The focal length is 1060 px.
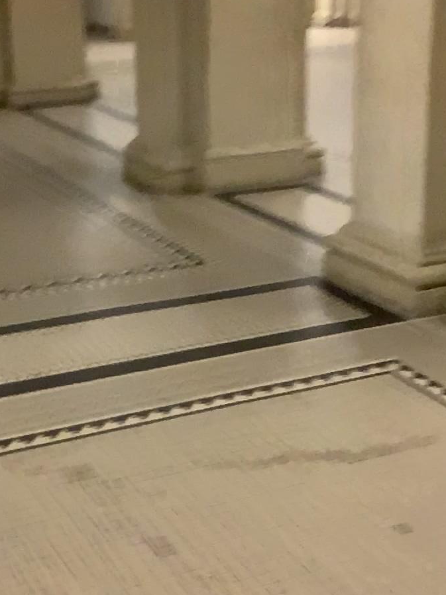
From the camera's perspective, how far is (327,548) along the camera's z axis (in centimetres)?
275

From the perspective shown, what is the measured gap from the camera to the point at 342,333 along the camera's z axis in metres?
4.22

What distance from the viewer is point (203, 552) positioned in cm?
273

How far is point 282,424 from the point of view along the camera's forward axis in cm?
345

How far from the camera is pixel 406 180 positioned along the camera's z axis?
4.50 m

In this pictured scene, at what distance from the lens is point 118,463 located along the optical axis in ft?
10.5

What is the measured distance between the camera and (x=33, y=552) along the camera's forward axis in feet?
8.93

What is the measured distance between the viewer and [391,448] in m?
3.29
